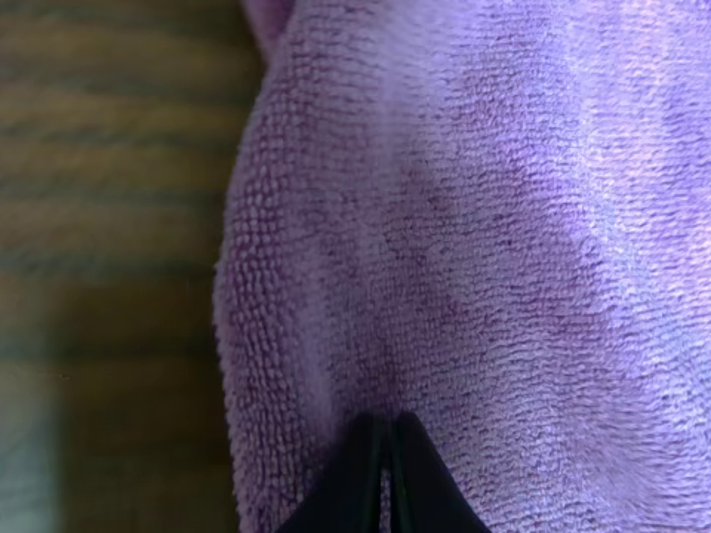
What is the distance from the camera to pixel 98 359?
8.8cm

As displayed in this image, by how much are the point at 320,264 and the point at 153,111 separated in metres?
0.042

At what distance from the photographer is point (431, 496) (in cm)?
6.1

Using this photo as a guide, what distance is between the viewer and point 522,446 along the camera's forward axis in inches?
4.10

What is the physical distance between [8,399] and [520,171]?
0.108 metres

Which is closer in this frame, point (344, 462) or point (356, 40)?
point (344, 462)

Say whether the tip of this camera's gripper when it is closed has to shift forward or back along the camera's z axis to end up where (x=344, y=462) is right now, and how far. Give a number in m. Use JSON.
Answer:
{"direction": "back", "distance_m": 0.024}

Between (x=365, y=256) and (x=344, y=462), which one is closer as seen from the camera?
(x=344, y=462)

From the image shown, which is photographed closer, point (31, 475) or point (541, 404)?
point (31, 475)

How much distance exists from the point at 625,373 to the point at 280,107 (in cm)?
9.6

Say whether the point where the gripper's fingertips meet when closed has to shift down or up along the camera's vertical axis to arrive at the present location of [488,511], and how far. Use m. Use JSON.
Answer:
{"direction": "down", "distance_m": 0.020}

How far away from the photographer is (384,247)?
99mm

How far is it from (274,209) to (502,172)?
0.051 metres

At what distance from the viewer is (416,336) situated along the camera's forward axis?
100 millimetres

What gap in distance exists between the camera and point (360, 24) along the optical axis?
9.7cm

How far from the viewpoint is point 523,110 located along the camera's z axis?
10.7cm

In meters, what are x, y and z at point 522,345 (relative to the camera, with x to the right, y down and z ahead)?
(0.037, 0.018, 0.105)

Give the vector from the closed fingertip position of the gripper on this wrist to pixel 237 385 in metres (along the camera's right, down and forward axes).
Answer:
(-0.025, -0.013, -0.008)

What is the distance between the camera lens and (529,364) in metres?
0.105

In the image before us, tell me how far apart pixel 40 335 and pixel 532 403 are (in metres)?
0.097

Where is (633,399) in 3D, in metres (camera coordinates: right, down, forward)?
(0.065, 0.031, 0.108)

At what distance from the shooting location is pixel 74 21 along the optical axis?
0.089 m

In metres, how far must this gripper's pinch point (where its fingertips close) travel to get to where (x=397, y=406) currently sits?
0.008

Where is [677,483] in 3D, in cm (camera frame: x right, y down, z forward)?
(7.8, 5.3, 11.1)

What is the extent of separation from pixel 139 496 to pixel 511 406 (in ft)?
0.247
